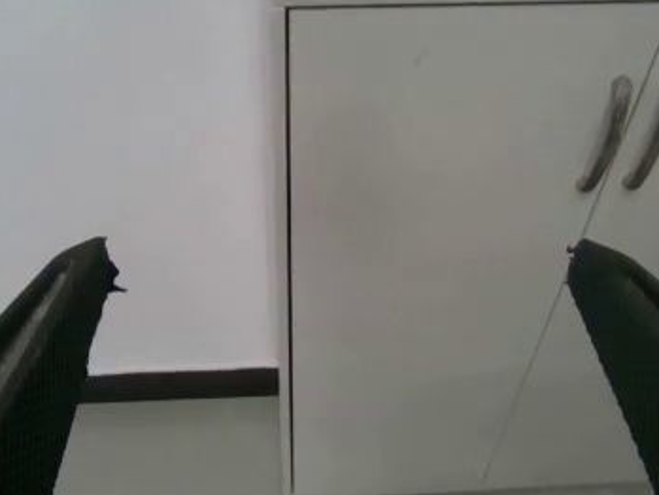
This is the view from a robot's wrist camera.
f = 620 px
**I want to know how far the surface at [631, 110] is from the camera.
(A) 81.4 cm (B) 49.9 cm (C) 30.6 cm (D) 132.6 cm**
(B) 49.9 cm

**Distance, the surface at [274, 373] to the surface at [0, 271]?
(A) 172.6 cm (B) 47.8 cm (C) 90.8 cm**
(B) 47.8 cm

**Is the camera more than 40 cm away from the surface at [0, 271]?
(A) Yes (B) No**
(A) Yes

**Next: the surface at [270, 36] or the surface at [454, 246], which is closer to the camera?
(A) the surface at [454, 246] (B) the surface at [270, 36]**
(B) the surface at [270, 36]

